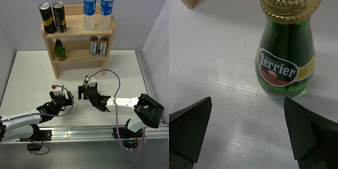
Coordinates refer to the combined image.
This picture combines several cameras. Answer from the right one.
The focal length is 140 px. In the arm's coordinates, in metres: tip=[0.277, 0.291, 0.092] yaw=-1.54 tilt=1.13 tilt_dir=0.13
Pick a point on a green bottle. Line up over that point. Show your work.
Green bottle: at (286, 67)
Spot straight below the gripper: (259, 107)
Gap right in the image ~ 0.042 m
Gap up in the image ~ 0.020 m
Image right, in the arm's axes = (cos(yaw), sin(yaw)) = (cos(-1.54), sin(-1.54)) = (0.031, -1.000)
Image up, in the arm's axes = (-sin(yaw), cos(yaw)) = (1.000, 0.031)
Move = gap right * image right + gap up * image up = 0.042 * (0.031, -1.000) + 0.020 * (1.000, 0.031) = (0.021, -0.041) m
New position = tip + move = (0.277, 0.291) + (0.021, -0.041) = (0.298, 0.250) m
Distance to move = sqrt(0.021**2 + (-0.041)**2) = 0.046 m
Lined up before the move (within 0.02 m)? 0.046 >= 0.02, so no
